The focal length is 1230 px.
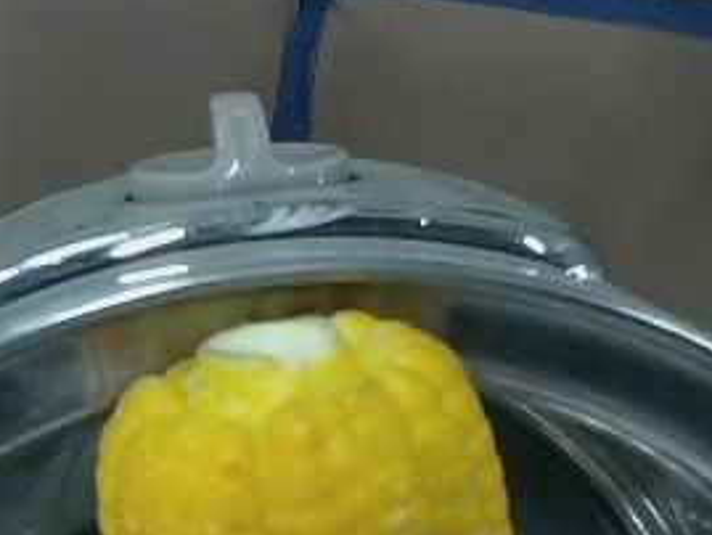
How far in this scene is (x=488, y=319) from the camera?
0.183 metres

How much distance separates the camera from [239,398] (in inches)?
6.41

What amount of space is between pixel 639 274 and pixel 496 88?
0.060 m

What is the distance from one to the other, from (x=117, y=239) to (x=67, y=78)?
0.116 m

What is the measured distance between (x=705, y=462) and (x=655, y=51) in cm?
14.4

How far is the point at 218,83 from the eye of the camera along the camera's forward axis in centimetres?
29.4

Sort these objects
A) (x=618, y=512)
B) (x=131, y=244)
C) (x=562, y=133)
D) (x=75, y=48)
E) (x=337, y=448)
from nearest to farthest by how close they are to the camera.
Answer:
1. (x=337, y=448)
2. (x=131, y=244)
3. (x=618, y=512)
4. (x=75, y=48)
5. (x=562, y=133)

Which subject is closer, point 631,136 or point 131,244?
point 131,244

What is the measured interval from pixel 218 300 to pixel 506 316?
1.68 inches

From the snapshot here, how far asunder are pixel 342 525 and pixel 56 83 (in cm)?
16.6

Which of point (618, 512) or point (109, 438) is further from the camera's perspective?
point (618, 512)

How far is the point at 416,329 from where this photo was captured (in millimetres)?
179

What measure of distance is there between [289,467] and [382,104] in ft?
0.523

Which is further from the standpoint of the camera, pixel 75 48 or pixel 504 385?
pixel 75 48

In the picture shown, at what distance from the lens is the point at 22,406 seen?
0.570 ft

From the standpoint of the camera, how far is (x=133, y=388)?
17.4 centimetres

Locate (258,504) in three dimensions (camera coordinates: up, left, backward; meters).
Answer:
(-0.030, 0.013, -0.157)

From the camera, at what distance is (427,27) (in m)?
0.302

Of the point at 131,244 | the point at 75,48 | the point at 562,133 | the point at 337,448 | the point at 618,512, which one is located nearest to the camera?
the point at 337,448

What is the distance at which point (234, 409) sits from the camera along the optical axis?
16.2 centimetres

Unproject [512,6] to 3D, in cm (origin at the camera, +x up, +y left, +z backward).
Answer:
(6.4, -3.8, -30.5)

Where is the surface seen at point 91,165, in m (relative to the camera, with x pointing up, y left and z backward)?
(0.025, 0.064, -0.291)

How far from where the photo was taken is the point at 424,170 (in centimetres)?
30.0
